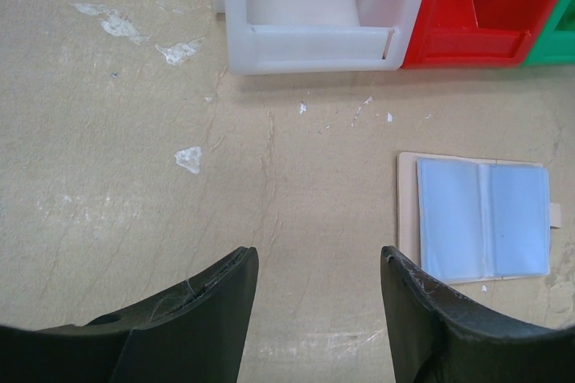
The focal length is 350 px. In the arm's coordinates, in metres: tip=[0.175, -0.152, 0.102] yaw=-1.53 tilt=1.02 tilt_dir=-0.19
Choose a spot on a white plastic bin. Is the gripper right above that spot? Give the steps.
White plastic bin: at (291, 35)
Going straight down, the gripper lands at: (274, 251)
Gap right in the picture ≈ -0.005 m, ignoring height (the point only appears right of the landing spot because of the viewpoint)
Gap up in the picture ≈ 0.124 m
Picture right, in the arm's axes = (cos(yaw), sin(yaw)) = (cos(-1.53), sin(-1.53)) = (0.041, -0.999)
Picture up, in the arm's axes = (-sin(yaw), cos(yaw)) = (0.999, 0.041)
Move = gap right × picture right + gap up × picture up = -0.005 × (0.041, -0.999) + 0.124 × (0.999, 0.041) = (0.124, 0.010) m
Target = tip + move = (0.175, -0.152) + (0.124, 0.010) = (0.299, -0.142) m
Length of the move = √(0.124² + 0.010²) = 0.124 m
Lined up (within 0.02 m)? 0.124 ≥ 0.02, so no
